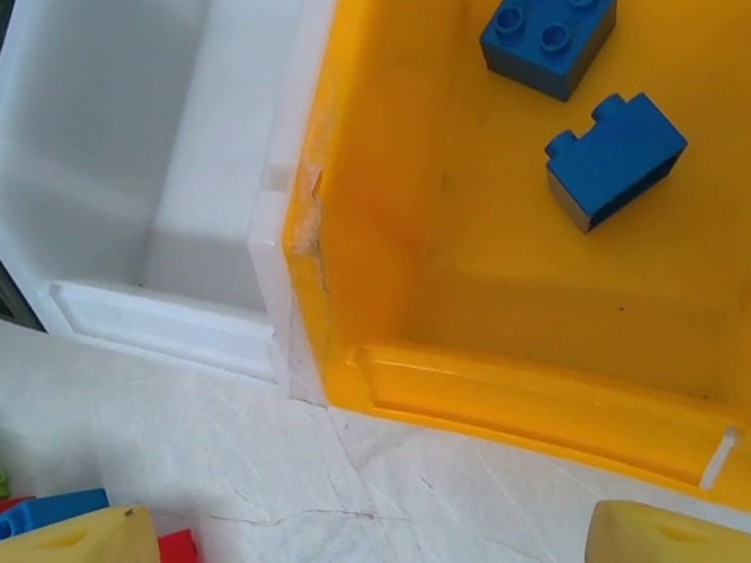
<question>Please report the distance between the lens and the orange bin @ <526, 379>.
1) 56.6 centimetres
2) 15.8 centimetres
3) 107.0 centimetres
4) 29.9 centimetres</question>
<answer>2</answer>
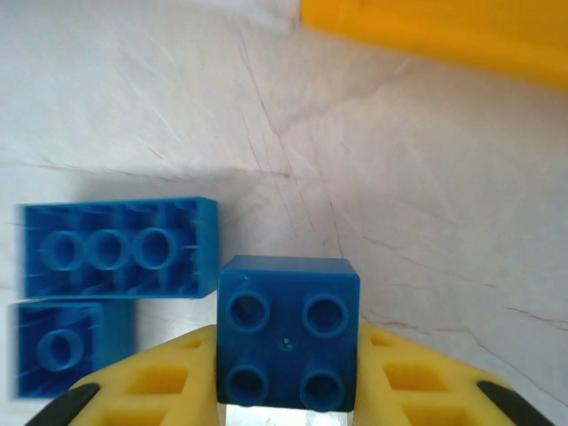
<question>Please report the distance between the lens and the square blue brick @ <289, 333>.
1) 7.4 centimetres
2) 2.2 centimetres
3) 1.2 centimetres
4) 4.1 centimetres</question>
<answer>1</answer>
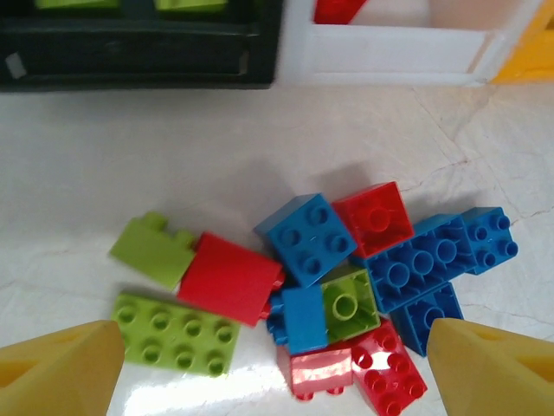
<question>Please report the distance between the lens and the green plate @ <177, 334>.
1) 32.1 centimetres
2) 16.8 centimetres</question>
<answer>2</answer>
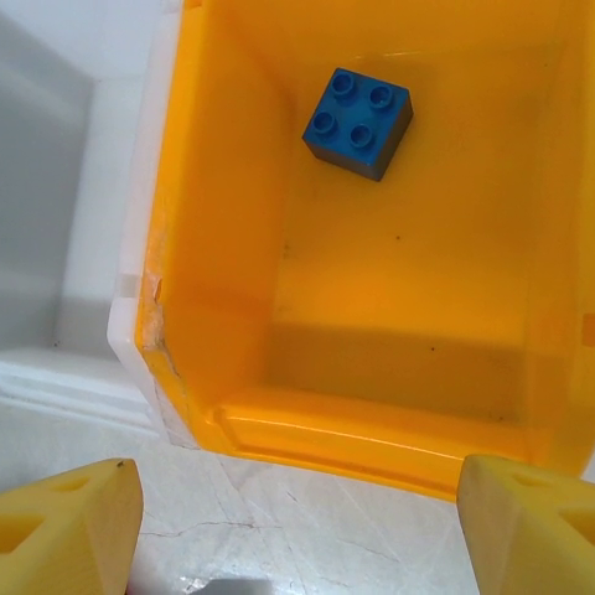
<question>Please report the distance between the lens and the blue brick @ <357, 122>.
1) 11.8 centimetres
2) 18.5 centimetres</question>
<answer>2</answer>
